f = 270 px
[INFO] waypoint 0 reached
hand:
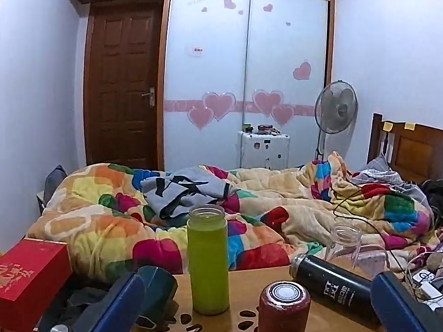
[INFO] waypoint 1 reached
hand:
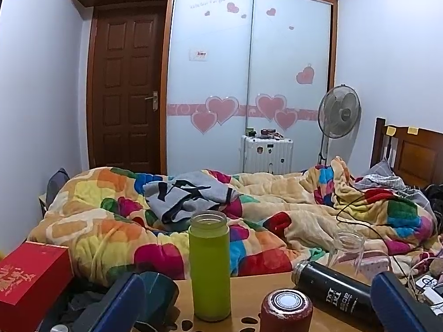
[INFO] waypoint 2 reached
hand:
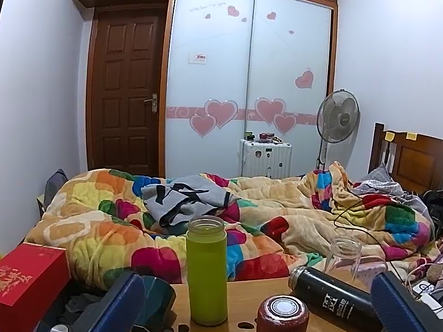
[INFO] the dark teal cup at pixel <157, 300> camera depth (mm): 392
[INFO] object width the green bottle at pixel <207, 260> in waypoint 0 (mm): 62
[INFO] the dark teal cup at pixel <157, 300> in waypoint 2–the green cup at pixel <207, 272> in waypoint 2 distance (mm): 100
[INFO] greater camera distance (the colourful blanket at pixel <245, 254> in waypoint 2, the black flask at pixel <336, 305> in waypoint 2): colourful blanket
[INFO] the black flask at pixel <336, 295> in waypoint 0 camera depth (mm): 454
